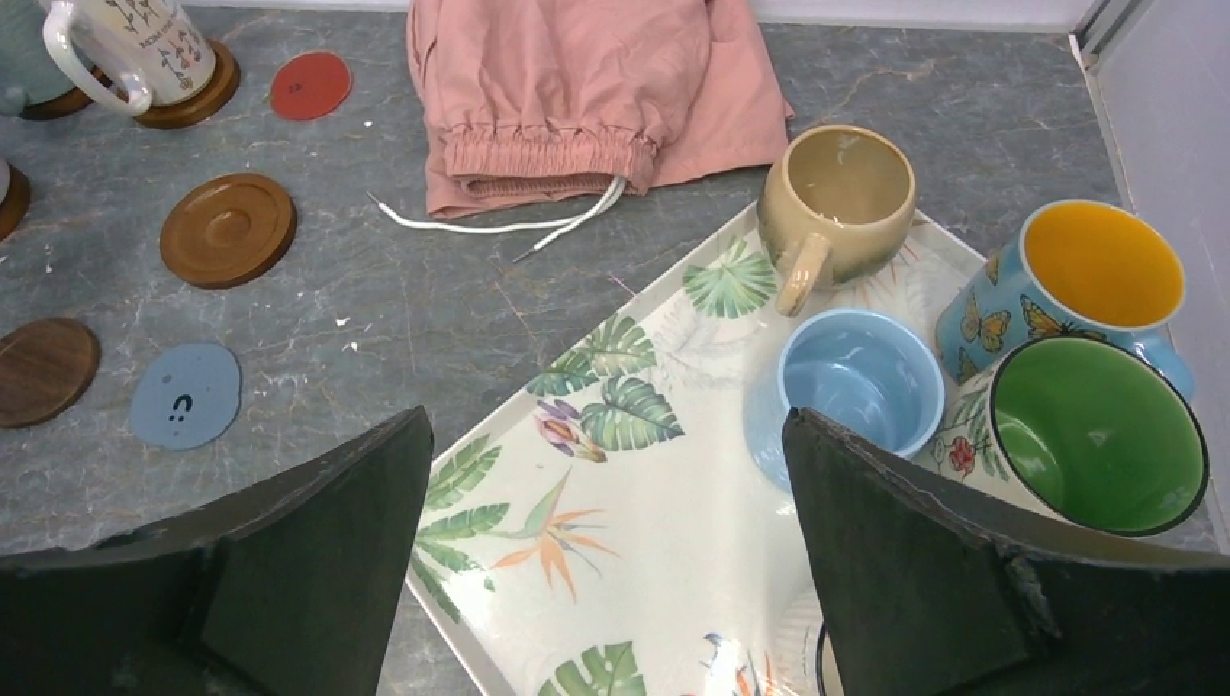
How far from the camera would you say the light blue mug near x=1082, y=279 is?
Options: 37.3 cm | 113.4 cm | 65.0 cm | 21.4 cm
37.3 cm
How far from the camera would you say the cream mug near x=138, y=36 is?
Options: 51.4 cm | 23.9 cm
51.4 cm
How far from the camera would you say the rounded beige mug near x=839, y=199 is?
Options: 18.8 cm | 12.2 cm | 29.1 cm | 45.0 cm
45.0 cm
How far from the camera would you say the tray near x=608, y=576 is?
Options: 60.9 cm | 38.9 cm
38.9 cm
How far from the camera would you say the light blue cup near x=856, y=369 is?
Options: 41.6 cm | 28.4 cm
41.6 cm
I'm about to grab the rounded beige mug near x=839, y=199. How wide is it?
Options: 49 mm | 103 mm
103 mm
